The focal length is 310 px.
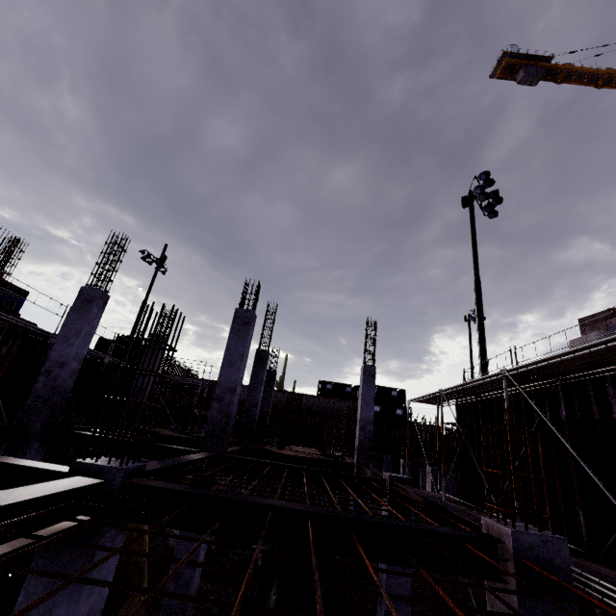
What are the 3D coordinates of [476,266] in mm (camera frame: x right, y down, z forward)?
(8612, -2135, 15703)

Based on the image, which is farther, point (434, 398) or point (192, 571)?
point (434, 398)

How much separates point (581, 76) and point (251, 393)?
59.7 metres

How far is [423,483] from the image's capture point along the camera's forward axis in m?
30.0

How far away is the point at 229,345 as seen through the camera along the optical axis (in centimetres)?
922

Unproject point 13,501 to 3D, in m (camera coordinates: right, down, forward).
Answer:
(-2.27, 1.50, 2.38)

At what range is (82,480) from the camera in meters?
3.32

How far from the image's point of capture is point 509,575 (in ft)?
9.25

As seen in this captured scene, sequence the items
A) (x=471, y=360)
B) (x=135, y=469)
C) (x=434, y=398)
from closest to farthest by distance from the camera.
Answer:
(x=135, y=469) < (x=434, y=398) < (x=471, y=360)

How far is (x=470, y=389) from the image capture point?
1134 cm

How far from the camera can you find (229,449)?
10.4 metres

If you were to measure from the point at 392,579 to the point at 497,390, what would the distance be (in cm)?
689

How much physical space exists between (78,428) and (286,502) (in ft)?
32.4

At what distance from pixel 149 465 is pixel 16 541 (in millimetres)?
2411

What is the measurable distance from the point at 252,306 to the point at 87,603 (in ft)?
24.0

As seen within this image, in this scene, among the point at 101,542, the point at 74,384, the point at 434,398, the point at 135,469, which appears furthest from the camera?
the point at 74,384

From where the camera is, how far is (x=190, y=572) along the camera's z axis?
7.16m

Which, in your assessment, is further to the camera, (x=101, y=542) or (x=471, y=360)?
(x=471, y=360)

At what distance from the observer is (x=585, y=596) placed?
2562mm

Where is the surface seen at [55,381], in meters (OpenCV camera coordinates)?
(-7.13, 2.08, 8.70)

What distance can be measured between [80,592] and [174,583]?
5.32 m

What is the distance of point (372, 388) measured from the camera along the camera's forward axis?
13750mm

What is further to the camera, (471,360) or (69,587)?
(471,360)
